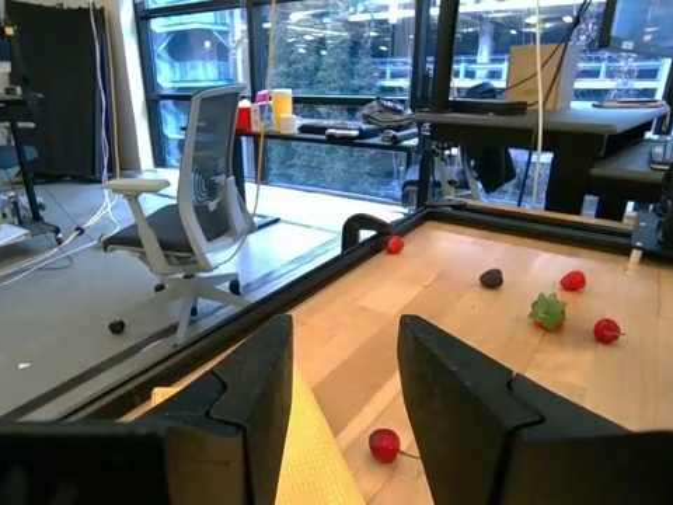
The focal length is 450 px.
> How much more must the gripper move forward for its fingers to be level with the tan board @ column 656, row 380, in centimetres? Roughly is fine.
24 centimetres
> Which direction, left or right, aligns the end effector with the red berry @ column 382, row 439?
right
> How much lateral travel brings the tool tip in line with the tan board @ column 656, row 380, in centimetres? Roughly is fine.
30 centimetres to the right
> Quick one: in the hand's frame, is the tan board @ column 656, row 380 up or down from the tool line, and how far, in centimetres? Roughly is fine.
18 centimetres down
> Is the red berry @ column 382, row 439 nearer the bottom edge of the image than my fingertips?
yes
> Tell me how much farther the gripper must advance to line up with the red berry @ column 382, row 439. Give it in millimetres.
156 millimetres
